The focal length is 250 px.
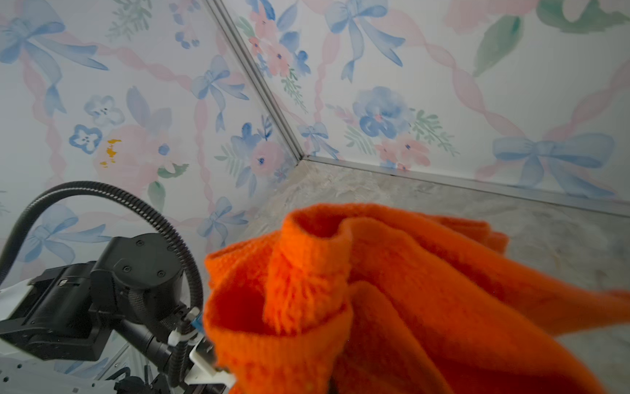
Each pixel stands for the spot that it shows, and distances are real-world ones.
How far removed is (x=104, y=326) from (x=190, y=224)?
0.548 meters

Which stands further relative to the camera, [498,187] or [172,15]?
[172,15]

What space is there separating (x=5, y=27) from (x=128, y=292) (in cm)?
61.9

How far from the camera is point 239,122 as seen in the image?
0.796 m

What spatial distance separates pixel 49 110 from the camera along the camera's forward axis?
1.564ft

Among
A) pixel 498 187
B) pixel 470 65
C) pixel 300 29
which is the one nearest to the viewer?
pixel 470 65

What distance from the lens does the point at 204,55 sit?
68.1 cm

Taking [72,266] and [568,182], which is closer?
[72,266]

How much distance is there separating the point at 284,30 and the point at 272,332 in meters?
0.691

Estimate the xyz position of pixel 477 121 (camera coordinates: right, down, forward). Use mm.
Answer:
(303, -133, 492)

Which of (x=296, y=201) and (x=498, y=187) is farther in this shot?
(x=296, y=201)

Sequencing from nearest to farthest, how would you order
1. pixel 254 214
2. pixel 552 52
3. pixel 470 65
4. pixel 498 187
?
1. pixel 552 52
2. pixel 470 65
3. pixel 498 187
4. pixel 254 214

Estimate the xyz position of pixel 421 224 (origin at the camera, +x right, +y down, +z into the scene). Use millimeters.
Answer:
(41, 10, 100)

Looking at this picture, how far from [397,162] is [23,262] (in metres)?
0.927

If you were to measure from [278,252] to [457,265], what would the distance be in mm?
70

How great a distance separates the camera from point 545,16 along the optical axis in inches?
13.71

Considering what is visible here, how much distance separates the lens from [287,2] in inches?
21.57

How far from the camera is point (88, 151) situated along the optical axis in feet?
1.758

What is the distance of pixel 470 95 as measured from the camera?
18.33 inches

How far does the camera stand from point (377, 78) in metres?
0.551

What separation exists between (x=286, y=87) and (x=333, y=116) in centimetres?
17.6

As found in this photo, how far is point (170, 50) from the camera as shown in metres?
0.618

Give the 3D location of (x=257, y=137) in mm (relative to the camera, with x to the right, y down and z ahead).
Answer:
(-209, -196, 856)
